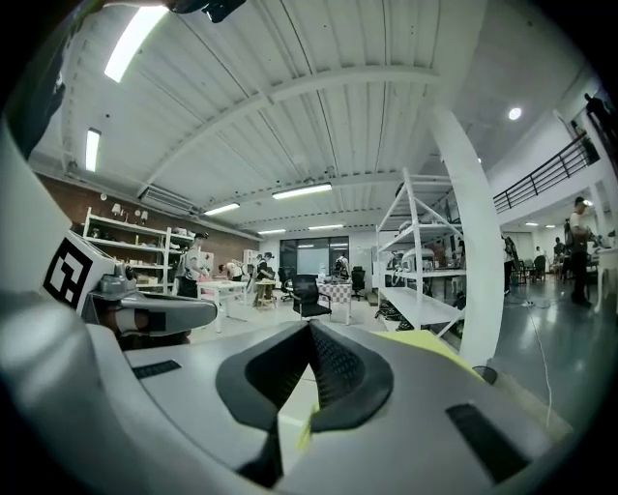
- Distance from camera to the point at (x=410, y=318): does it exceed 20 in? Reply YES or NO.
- YES
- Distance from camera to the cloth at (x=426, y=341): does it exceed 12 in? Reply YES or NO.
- YES
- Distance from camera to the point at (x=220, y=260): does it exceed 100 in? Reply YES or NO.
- YES
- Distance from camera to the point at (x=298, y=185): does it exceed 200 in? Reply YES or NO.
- NO
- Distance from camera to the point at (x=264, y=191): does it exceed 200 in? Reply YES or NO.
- NO
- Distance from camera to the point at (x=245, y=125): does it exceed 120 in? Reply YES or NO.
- NO
